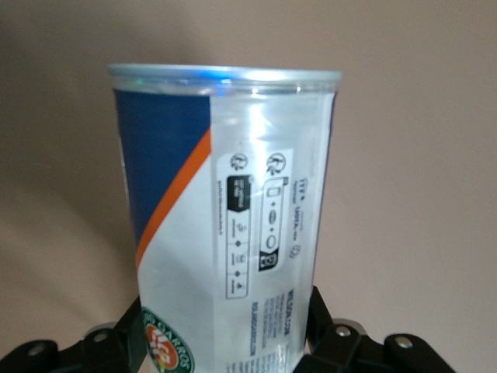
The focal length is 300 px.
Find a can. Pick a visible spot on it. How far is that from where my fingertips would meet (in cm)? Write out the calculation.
Where the fingertips would meet: at (230, 297), depth ≈ 16.4 cm
Can: at (225, 145), depth ≈ 8.1 cm
Forward = object depth - fingertip depth = 8.1 - 16.4 = -8.3 cm
Right of the fingertips ≈ 0.4 cm
Down from the fingertips ≈ -7.1 cm
Straight-line distance = √(forward² + right² + down²) = √((-8.3)² + 0.4² + (-7.1)²) = 10.9 cm
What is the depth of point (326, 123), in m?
0.121
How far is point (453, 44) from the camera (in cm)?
22.3
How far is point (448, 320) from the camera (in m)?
0.300
